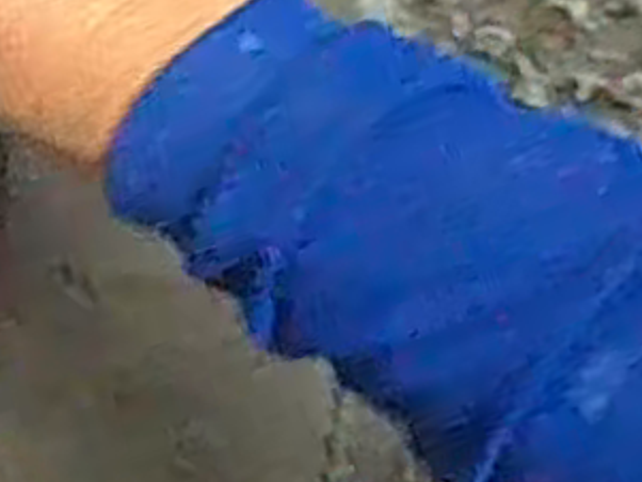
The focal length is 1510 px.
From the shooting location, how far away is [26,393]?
1.922 feet

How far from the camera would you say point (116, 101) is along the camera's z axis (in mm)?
317

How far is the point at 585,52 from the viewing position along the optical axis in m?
0.50

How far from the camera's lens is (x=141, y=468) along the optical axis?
611 millimetres

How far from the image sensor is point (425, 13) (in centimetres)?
56.6

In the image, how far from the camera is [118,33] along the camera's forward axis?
31.9 cm

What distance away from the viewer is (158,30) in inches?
12.62
